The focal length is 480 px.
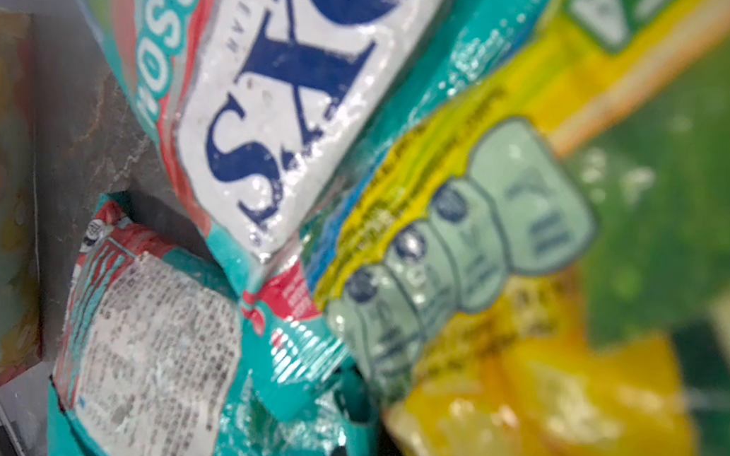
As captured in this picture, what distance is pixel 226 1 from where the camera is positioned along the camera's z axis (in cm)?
7.5

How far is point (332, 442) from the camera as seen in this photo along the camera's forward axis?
8.8 centimetres

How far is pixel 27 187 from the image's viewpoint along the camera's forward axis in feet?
0.882

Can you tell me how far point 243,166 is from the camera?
0.266ft

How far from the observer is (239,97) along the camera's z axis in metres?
0.078

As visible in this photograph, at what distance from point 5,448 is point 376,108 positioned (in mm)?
534

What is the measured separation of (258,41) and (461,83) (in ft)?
0.108

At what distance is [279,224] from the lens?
0.081 metres

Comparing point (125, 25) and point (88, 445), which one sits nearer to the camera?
point (125, 25)

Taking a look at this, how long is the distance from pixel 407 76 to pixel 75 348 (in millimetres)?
121

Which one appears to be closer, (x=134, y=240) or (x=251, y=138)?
(x=251, y=138)

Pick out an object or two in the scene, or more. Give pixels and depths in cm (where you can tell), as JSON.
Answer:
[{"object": "teal packet", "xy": [155, 379], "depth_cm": 11.5}, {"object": "yellow-green packet", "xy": [704, 174]}]

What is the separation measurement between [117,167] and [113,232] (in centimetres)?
6.0

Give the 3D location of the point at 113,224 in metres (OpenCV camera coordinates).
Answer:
(-0.076, -0.001, 0.143)

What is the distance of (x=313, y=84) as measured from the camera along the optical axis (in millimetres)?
69

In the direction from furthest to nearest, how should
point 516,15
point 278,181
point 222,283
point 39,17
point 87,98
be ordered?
point 39,17
point 87,98
point 222,283
point 278,181
point 516,15

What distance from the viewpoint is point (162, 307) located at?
120 millimetres

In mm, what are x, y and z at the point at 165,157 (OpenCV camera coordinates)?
(-41, -14, 98)
